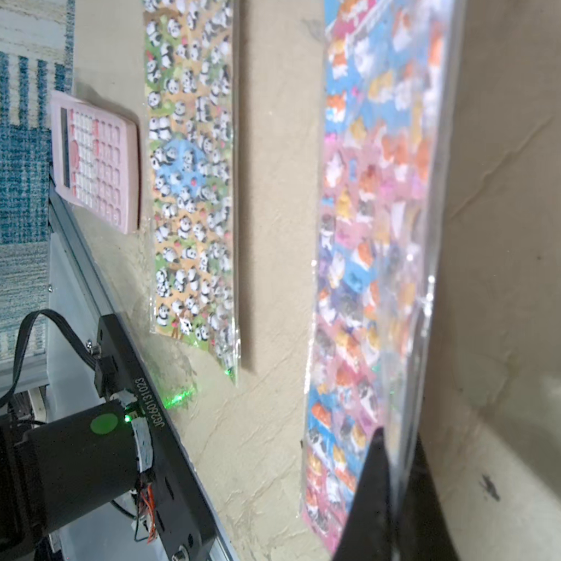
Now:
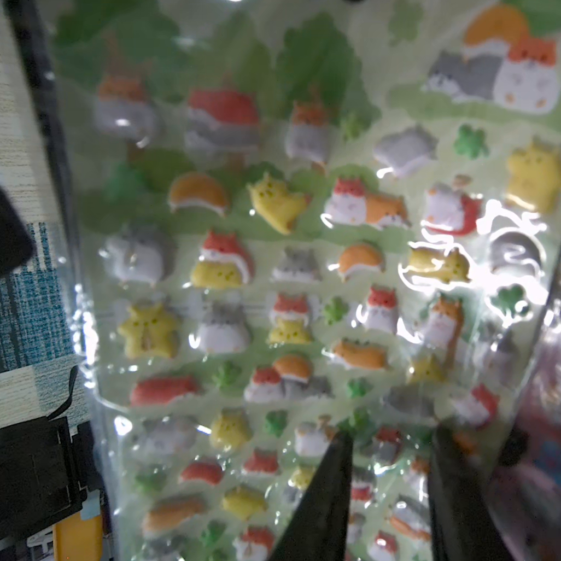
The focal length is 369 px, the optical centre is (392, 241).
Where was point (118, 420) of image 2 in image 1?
moved
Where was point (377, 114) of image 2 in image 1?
out of view
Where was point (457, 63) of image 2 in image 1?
out of view
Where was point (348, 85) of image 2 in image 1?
out of view
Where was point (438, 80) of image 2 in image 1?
out of view
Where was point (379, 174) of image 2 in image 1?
out of view
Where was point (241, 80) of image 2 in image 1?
out of view
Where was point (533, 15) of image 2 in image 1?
out of view
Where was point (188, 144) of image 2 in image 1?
out of view
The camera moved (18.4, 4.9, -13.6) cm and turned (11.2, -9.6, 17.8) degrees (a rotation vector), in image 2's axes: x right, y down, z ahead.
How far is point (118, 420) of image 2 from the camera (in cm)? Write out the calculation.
Match in image 1: it moved, so can't triangulate
Depth by eye ≈ 8.7 cm
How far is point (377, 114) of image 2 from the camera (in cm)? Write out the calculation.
Match in image 1: out of view, so can't triangulate
Depth by eye ≈ 7.2 cm
